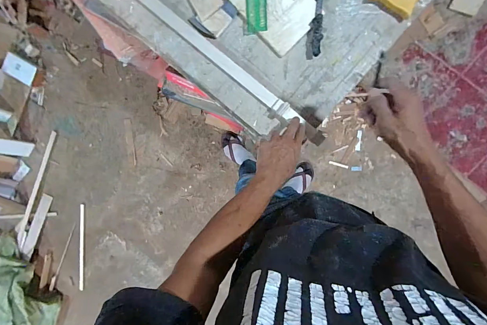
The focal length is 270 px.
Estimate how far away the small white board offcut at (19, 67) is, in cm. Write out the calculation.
Edge pixels: (3, 60), (34, 78)
True size ≈ 18.6 cm
Apparent size = √((34 - 3)² + (78 - 60)²) = 36 px
Distance from the camera = focal length × true size / apparent size = 270 × 18.6 / 36 = 139.5 cm
